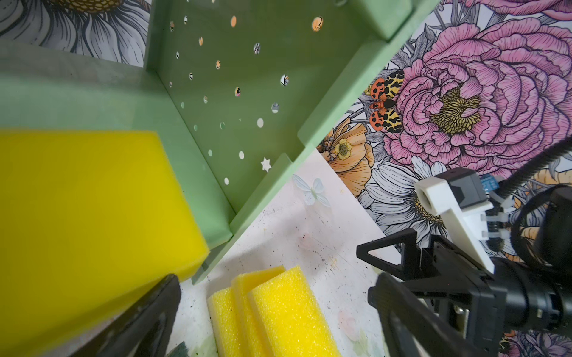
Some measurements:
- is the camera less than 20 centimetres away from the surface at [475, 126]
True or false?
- False
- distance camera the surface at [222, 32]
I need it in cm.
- About 14.6 centimetres
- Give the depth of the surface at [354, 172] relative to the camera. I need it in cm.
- About 66.5 centimetres
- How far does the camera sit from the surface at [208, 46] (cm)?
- About 16.0 centimetres
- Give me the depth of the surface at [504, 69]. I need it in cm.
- About 43.0 centimetres
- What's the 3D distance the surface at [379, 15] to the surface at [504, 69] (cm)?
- About 60.3 centimetres
